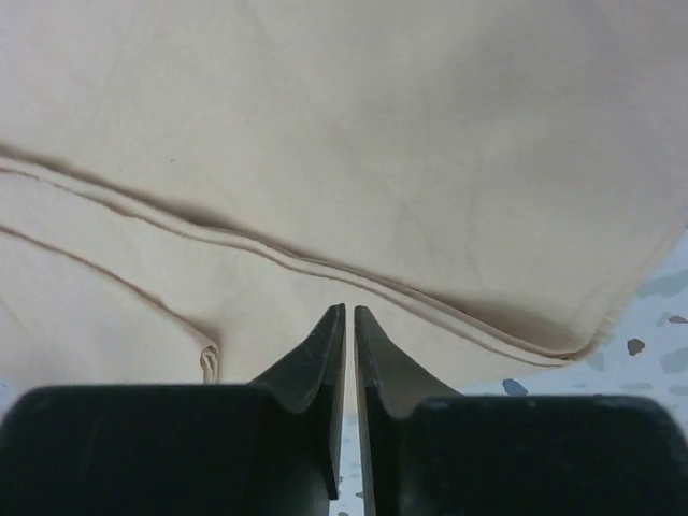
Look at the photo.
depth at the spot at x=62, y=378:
16.5 inches
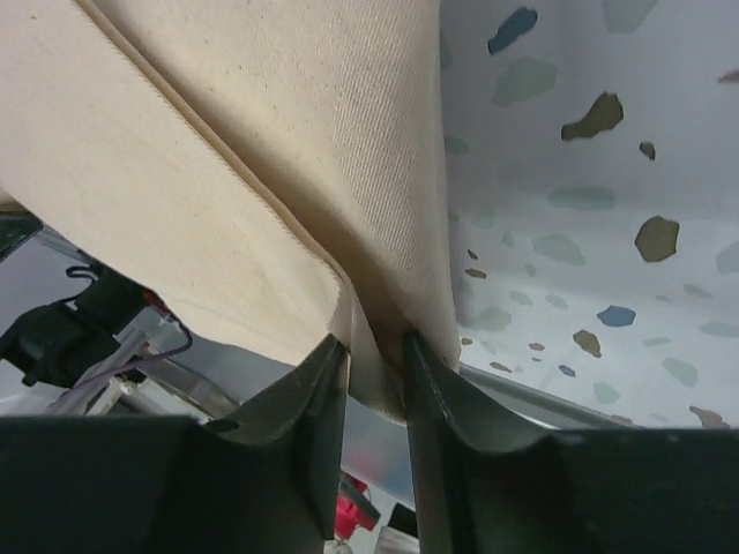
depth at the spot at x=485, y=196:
6.7 inches
